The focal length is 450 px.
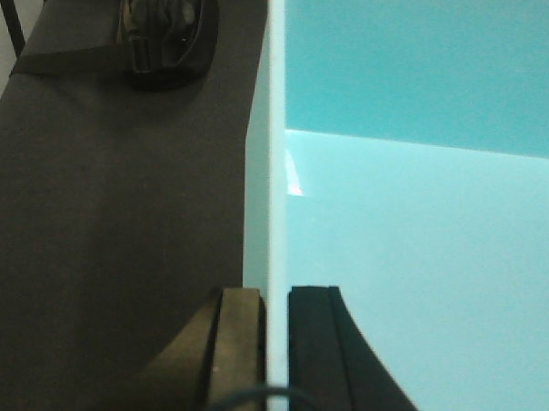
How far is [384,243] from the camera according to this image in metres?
0.225

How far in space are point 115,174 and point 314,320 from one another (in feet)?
1.555

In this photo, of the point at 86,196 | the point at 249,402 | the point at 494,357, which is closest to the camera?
the point at 249,402

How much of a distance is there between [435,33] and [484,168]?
0.088 metres

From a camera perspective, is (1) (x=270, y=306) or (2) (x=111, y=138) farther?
(2) (x=111, y=138)

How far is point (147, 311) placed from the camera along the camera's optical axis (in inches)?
17.11

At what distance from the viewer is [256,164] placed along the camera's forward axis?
15.5 cm

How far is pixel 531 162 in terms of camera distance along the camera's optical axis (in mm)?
256

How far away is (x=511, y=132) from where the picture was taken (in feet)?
0.789

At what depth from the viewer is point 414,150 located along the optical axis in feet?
0.806

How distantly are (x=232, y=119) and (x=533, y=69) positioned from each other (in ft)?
1.342

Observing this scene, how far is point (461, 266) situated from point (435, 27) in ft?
0.375

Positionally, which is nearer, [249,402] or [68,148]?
[249,402]

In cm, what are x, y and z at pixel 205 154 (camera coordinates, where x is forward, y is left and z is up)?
(54.6, 8.4, 6.2)

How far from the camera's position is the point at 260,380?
0.267 feet

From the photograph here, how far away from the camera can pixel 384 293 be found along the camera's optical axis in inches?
8.59

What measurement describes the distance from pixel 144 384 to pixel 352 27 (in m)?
0.169

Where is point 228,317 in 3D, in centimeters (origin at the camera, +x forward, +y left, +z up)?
(9.4, 1.0, -2.3)

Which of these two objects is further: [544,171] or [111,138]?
[111,138]

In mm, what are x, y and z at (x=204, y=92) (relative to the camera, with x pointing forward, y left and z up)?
(601, 95, 154)

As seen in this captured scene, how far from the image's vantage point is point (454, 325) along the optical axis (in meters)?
0.217

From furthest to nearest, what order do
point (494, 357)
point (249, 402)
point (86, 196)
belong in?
point (86, 196)
point (494, 357)
point (249, 402)

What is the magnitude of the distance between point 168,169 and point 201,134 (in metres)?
0.066
